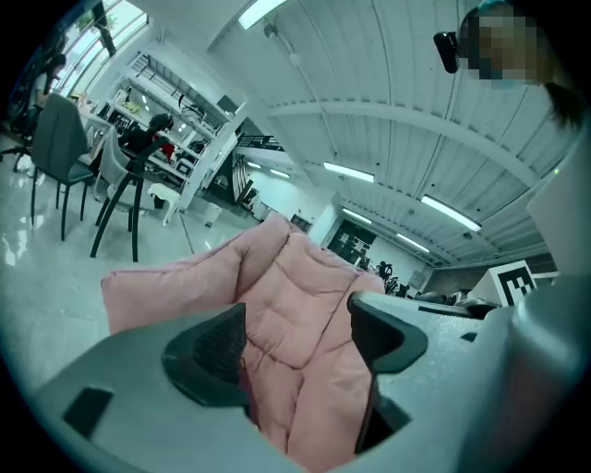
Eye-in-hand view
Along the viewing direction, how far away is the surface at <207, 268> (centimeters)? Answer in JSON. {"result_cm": 35.6}
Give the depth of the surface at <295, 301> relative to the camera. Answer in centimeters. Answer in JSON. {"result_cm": 53.4}
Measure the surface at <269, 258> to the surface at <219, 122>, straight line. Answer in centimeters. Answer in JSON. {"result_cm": 298.2}
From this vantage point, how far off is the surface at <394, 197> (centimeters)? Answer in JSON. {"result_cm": 295.0}
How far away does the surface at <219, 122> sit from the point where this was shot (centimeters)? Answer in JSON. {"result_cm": 202.4}
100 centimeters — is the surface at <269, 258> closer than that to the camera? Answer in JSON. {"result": true}
